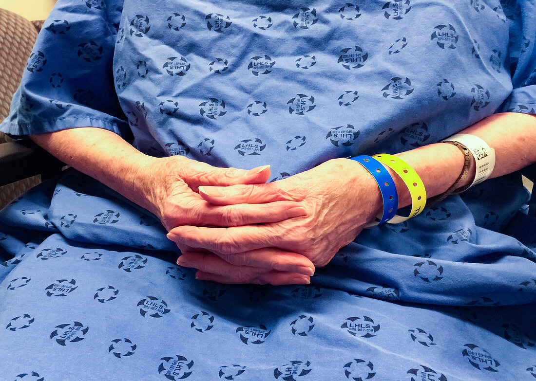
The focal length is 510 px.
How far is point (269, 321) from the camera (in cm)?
44.5
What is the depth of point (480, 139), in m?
0.479
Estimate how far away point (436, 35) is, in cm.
46.5
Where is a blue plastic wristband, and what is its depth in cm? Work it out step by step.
Position in the image: (382, 185)
Endpoints: (370, 156), (392, 216)
Apparent size = √((392 − 370)² + (216 − 156)²) = 64 px
True size ≈ 5.6 cm
Distance = focal length × true size / apparent size = 510 × 5.6 / 64 = 44.6 cm
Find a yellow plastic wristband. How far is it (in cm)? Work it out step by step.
Position in the image: (409, 182)
Endpoints: (391, 154), (418, 213)
Apparent size = √((418 − 391)² + (213 − 154)²) = 65 px
True size ≈ 5.7 cm
Distance = focal length × true size / apparent size = 510 × 5.7 / 65 = 44.7 cm
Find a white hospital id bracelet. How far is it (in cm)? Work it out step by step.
Position in the image: (478, 155)
Endpoints: (467, 134), (485, 179)
Apparent size = √((485 − 467)² + (179 − 134)²) = 48 px
True size ≈ 4.5 cm
Distance = focal length × true size / apparent size = 510 × 4.5 / 48 = 47.8 cm
